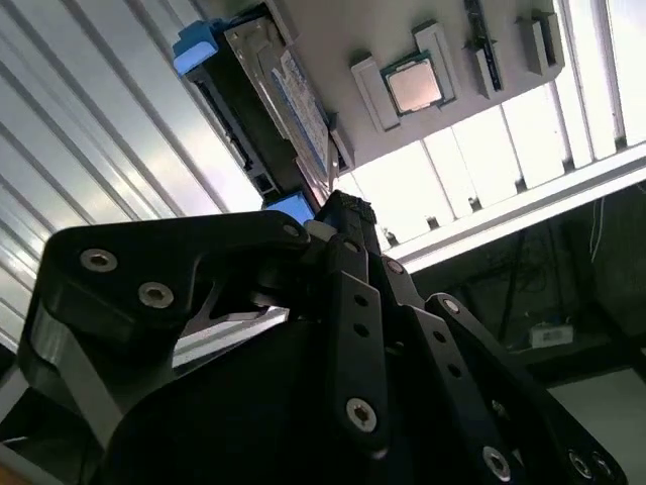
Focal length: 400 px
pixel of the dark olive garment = no dark olive garment visible
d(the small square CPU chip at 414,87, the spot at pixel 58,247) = 26.7 centimetres
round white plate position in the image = round white plate not found
